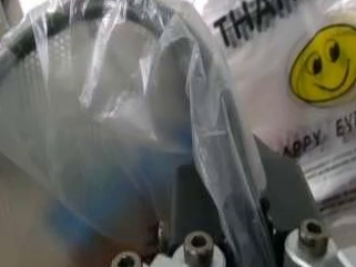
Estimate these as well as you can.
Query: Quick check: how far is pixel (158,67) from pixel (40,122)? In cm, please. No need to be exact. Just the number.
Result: 8
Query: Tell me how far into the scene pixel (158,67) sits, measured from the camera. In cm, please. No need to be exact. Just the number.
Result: 14
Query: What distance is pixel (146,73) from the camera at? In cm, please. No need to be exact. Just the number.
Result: 14
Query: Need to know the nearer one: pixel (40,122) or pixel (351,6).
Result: pixel (40,122)
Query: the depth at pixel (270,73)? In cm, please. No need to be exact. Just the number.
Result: 45
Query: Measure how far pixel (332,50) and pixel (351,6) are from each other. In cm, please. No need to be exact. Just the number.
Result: 4
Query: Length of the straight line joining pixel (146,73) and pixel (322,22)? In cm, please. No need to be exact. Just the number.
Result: 31
